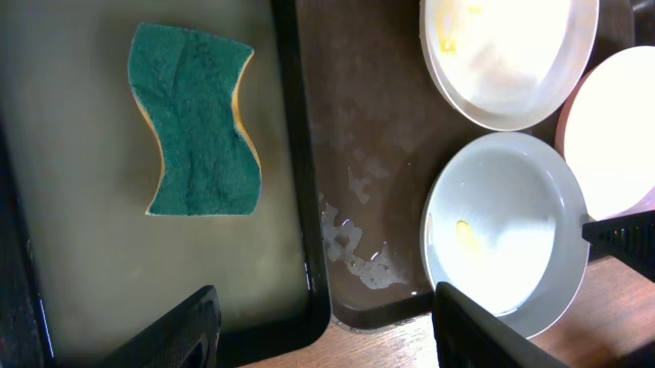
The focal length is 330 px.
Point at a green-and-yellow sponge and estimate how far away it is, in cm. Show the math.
Position in the image: (187, 62)
Edges: (188, 30), (200, 214)
Span in pixels = √((200 - 188)² + (214 - 30)²) = 184 px
True span ≈ 11.3 cm
Depth = focal length × true span / span in pixels = 330 × 11.3 / 184 = 20.3 cm
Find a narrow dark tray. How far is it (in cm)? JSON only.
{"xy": [258, 342], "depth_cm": 24.2}
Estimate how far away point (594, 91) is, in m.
0.335
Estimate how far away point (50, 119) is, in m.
0.205
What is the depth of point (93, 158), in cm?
21.4
